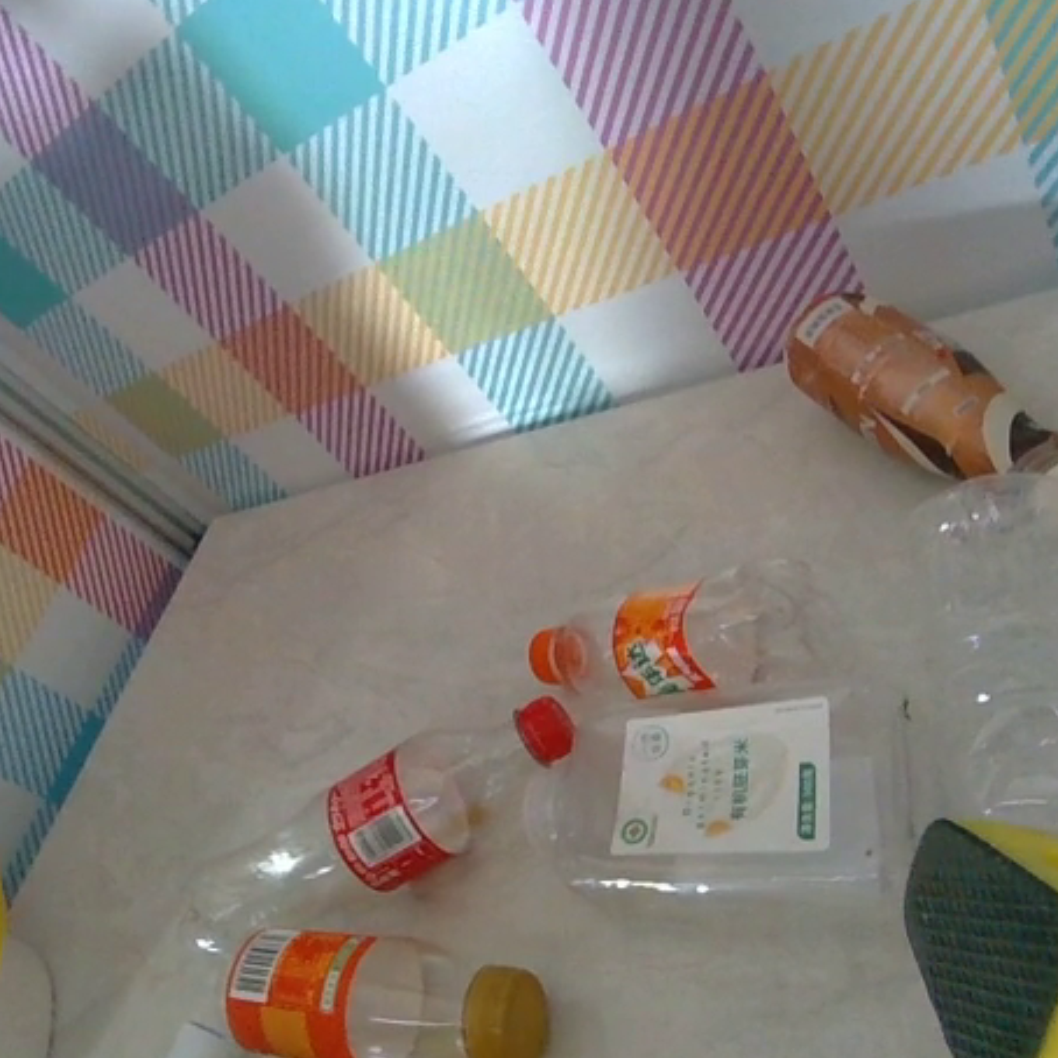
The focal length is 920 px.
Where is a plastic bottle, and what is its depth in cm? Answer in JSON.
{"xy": [746, 625], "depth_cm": 39.3}
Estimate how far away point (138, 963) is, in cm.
58.1
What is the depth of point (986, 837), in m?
0.082
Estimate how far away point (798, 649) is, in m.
0.387
